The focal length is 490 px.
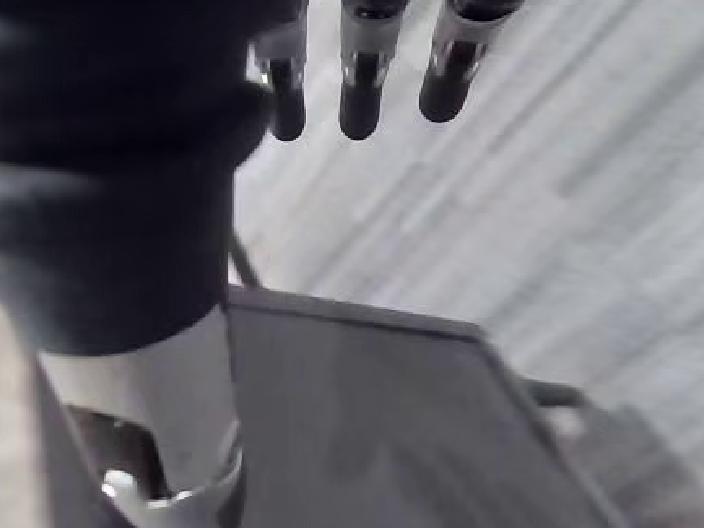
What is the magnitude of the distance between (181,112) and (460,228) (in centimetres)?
82.3

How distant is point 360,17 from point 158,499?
0.136 m

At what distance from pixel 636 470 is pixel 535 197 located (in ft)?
1.213

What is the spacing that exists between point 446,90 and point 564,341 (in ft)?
1.950

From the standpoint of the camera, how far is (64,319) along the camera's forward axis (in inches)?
2.21

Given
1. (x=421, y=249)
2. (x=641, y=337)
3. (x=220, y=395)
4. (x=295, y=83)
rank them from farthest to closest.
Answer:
(x=421, y=249) → (x=641, y=337) → (x=295, y=83) → (x=220, y=395)

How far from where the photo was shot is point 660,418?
1.956ft

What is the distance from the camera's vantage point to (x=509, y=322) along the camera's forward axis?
0.752m

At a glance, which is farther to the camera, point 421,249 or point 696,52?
point 421,249

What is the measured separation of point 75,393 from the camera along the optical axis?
2.45 inches

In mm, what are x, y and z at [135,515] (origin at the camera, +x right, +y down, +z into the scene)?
(-37, 43, 80)

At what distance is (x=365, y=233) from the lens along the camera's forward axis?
102.6 cm

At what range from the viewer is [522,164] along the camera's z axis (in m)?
0.782

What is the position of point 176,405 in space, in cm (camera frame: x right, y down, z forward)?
(-2.5, 2.0, 6.8)

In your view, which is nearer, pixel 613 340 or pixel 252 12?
pixel 252 12

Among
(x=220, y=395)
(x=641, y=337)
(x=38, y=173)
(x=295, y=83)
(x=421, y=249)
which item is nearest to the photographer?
(x=38, y=173)

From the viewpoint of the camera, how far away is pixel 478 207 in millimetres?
827

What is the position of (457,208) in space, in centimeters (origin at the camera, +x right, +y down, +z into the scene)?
(17.5, -9.4, 85.8)

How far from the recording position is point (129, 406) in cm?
6.4

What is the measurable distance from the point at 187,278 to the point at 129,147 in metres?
0.020

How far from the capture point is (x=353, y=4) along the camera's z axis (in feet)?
0.447

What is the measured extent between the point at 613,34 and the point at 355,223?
535 millimetres

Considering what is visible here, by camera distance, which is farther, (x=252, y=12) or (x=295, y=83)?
(x=295, y=83)
